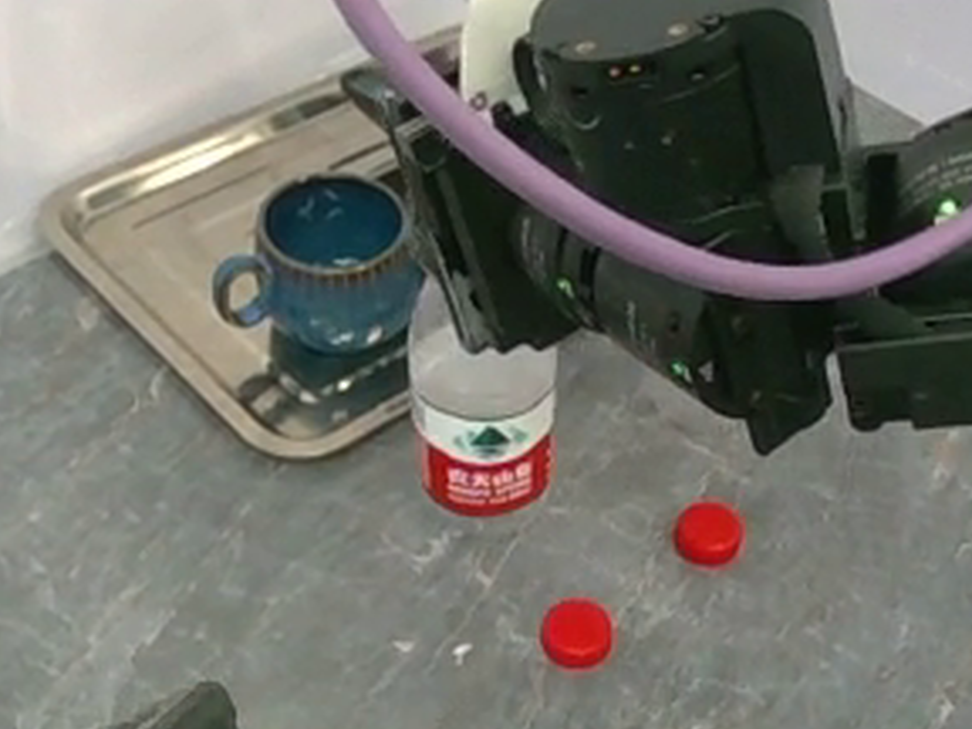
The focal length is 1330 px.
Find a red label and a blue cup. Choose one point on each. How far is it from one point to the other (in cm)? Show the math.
Red label: at (470, 491), depth ≈ 58.2 cm
Blue cup: at (329, 258), depth ≈ 70.1 cm
Offset across the image ≈ 15.7 cm
Depth offset = 70.1 - 58.2 = 11.9 cm
Total distance = √(offset across the image² + depth offset²) = √(15.7² + 11.9²) = 19.7 cm
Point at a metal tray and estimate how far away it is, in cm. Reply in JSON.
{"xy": [143, 224], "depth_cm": 74.2}
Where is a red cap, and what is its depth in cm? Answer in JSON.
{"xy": [578, 626], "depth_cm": 59.0}
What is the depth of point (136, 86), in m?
0.75
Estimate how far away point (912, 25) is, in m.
0.89
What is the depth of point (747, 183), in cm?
32.9
